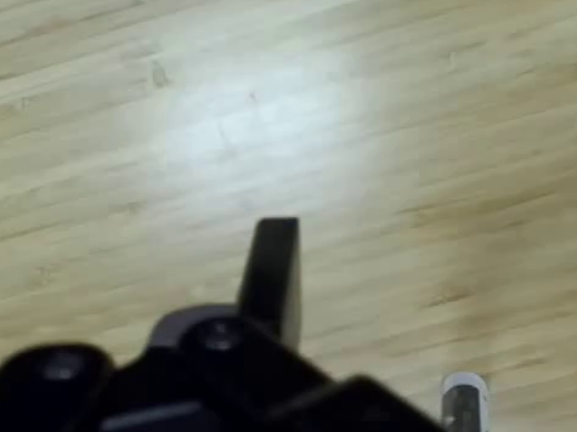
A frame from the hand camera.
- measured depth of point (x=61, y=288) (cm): 37.3
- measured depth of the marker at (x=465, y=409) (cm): 30.7
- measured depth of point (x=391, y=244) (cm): 34.2
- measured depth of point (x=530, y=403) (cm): 34.0
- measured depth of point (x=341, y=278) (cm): 34.8
